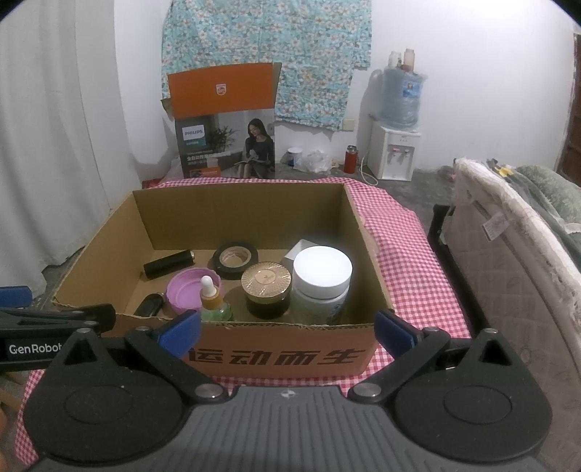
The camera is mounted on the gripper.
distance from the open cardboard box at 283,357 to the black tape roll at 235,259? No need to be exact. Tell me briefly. About 19 centimeters.
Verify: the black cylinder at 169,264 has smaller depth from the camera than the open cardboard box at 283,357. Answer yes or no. No.
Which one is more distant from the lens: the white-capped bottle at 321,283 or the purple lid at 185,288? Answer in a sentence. That would be the purple lid.
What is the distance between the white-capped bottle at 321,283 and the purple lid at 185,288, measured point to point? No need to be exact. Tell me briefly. About 20 centimeters apart.
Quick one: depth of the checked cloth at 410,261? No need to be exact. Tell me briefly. 37 centimeters, roughly.
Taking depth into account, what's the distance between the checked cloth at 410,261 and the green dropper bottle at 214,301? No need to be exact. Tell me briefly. 28 centimeters
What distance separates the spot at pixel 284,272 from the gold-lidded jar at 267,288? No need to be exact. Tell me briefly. ~3 centimeters
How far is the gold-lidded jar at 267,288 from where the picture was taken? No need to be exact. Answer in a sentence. The depth is 29 centimeters.
